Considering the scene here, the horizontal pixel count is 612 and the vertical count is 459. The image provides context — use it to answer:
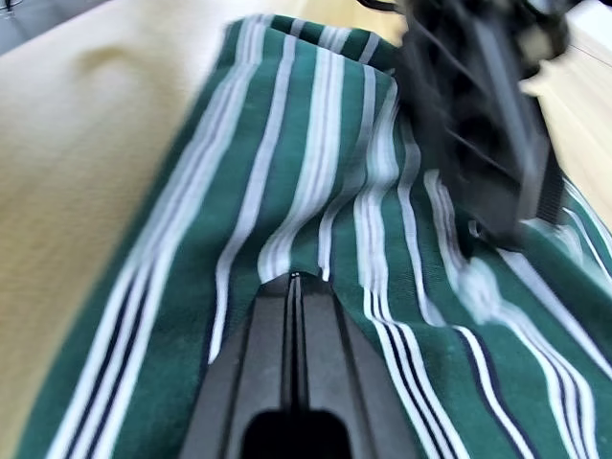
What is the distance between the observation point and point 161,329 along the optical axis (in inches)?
3.59

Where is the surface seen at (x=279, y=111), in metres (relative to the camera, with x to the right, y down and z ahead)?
(-0.013, -0.055, 0.141)

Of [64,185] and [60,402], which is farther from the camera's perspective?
[64,185]

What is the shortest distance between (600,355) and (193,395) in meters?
0.151

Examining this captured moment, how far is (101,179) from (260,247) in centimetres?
7.6

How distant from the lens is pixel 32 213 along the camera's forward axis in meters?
0.110

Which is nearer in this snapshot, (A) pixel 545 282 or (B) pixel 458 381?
(B) pixel 458 381

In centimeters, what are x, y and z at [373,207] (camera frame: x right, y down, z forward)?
(2.9, -0.9, 12.5)

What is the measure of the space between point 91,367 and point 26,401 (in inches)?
0.75

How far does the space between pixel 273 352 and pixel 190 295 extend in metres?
0.047

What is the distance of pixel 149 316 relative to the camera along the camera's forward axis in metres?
0.093

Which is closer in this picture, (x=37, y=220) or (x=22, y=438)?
(x=22, y=438)

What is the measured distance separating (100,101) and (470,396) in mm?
197

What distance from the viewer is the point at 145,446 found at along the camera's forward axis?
7.7cm

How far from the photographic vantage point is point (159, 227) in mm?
109

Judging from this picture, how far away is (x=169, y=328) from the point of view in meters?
0.091

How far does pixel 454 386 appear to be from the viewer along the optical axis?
0.293ft

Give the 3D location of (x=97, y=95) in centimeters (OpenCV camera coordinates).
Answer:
(-10.1, -6.5, 14.5)

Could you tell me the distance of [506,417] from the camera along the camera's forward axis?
9.0 cm

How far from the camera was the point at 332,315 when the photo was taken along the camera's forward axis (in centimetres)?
7.0

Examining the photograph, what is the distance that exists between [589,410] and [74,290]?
7.29 inches
